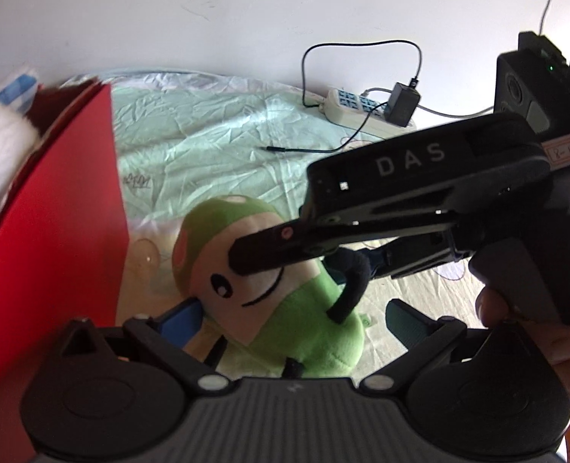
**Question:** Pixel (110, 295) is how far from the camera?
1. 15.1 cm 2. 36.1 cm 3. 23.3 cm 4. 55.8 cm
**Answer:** 1

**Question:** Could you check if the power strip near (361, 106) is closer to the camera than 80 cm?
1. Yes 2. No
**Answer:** 1

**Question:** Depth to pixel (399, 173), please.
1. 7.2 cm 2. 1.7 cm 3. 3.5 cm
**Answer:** 1

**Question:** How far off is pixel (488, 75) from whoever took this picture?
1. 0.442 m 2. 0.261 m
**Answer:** 1

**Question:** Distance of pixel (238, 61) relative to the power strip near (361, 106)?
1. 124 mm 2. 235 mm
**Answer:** 2

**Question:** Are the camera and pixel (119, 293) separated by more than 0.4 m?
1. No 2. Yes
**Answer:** 1

